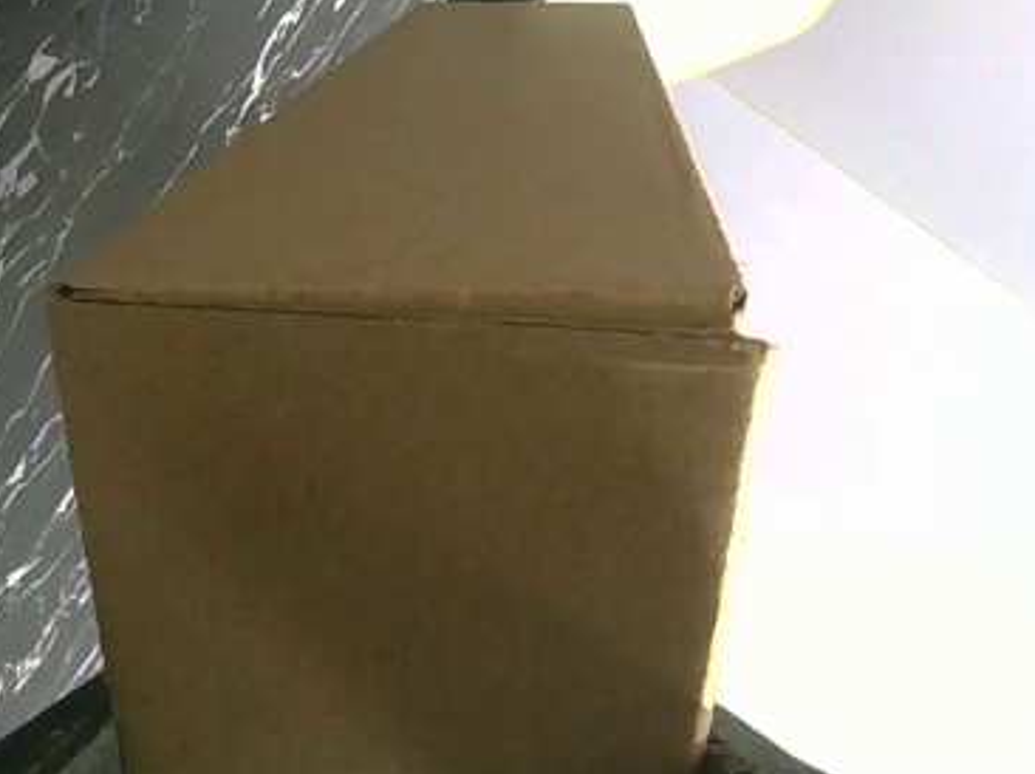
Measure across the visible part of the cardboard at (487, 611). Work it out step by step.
True size ~ 6.1 cm
Endpoints: (110, 674), (721, 573)
Size in pixels = sqrt((721 - 110)**2 + (674 - 573)**2) = 619 px
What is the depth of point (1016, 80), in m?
0.665
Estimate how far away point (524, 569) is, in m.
0.100
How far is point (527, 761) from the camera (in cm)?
11.1
